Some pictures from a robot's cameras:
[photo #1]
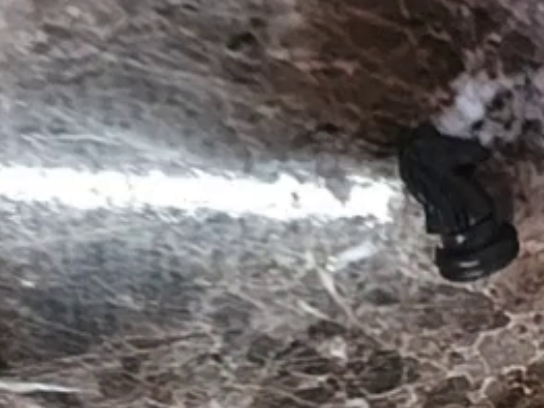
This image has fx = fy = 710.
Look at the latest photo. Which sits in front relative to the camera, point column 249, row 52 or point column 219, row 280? point column 249, row 52
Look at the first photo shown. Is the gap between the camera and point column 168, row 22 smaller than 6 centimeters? no
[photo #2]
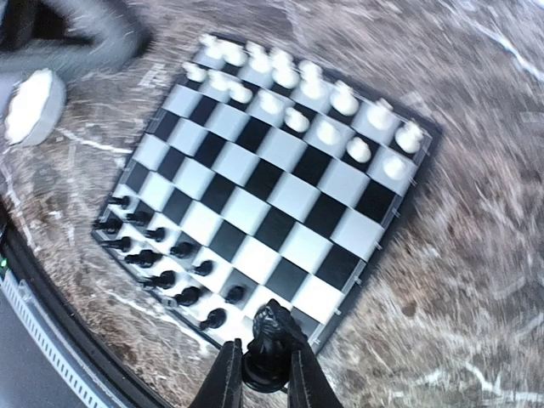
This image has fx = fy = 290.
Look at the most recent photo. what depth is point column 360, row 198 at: approximately 23.7 centimeters
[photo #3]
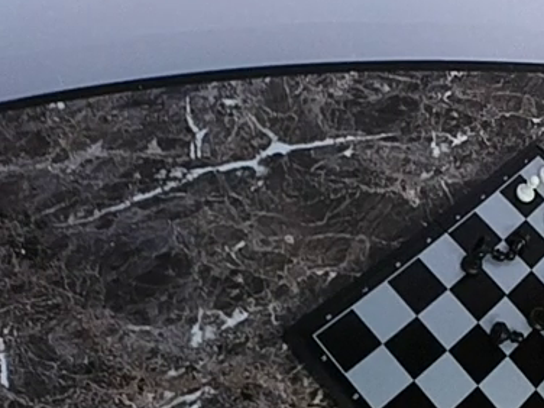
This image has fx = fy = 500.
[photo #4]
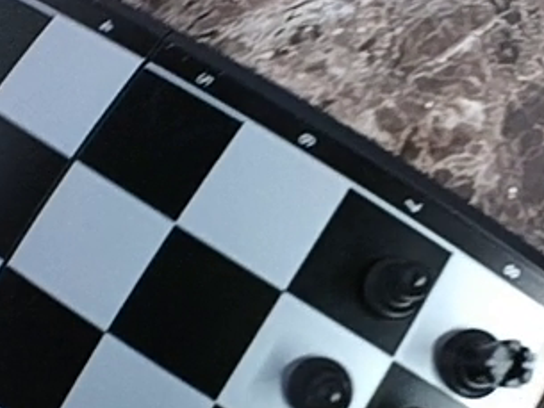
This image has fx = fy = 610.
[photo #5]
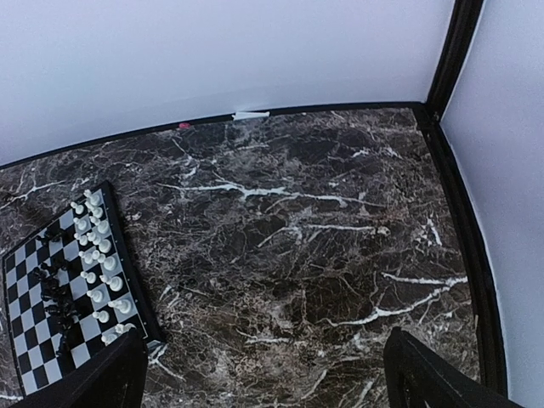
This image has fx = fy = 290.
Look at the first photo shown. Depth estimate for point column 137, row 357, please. approximately 16.9 centimeters
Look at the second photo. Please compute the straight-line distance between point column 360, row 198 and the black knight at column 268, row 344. approximately 18.1 centimeters
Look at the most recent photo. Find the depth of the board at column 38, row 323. approximately 32.4 centimeters
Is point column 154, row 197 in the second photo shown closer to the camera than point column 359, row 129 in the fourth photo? no
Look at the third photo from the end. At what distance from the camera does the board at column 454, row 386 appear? approximately 29.2 centimeters
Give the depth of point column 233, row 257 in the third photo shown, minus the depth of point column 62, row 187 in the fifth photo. -10.9 centimeters
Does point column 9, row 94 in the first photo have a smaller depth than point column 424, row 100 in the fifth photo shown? yes
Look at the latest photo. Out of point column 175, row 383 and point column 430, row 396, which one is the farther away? point column 175, row 383
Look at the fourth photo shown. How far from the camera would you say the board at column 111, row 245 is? approximately 14.8 centimeters
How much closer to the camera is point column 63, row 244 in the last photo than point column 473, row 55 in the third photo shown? 10.4 centimeters
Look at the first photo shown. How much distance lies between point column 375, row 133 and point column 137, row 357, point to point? approximately 8.0 centimeters
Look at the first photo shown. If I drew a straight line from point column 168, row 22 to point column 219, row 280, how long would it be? approximately 5.8 centimeters
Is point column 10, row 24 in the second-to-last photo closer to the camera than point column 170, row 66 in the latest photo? yes
